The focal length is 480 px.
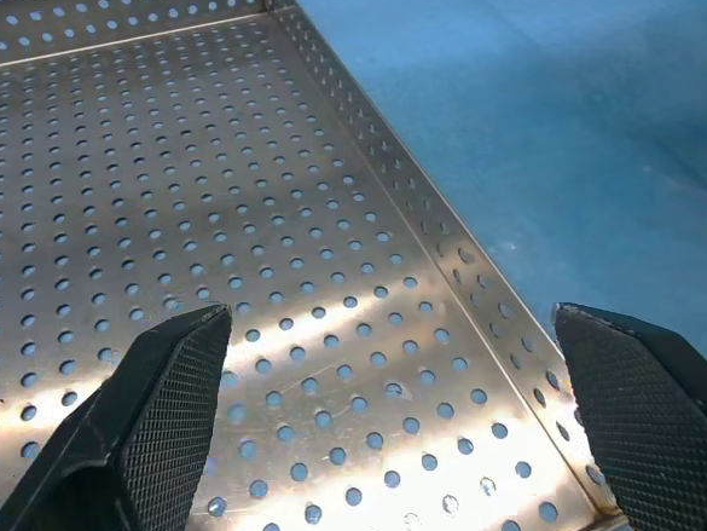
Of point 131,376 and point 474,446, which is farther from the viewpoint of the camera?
point 474,446

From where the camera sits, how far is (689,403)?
66 mm

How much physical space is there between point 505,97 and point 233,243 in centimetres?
20.8

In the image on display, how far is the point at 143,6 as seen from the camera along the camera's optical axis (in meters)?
0.342

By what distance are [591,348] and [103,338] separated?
0.196m

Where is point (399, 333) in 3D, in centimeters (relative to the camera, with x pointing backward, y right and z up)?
(-21.2, 2.0, -3.0)

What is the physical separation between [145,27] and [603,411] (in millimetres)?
393

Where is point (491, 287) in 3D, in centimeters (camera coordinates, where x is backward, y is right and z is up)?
(-19.5, 5.5, -0.9)

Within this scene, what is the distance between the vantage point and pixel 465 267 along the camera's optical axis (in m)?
0.209

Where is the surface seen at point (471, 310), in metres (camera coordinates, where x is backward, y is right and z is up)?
(-0.215, 0.052, -0.020)

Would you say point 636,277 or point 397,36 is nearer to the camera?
point 636,277

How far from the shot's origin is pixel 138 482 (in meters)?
0.061

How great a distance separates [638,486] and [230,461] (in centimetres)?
14.2

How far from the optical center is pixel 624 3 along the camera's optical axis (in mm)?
406

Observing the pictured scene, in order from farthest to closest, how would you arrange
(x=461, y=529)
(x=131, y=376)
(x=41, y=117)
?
(x=41, y=117) → (x=461, y=529) → (x=131, y=376)

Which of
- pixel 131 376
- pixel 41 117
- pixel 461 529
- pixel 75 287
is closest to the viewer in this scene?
pixel 131 376

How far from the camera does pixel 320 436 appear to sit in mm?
185

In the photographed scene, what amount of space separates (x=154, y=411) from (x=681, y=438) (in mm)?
73

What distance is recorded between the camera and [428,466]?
7.09 inches

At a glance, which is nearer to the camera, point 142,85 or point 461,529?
point 461,529

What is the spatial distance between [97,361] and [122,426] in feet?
0.542

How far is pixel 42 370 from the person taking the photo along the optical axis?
200mm

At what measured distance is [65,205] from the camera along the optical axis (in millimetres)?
257
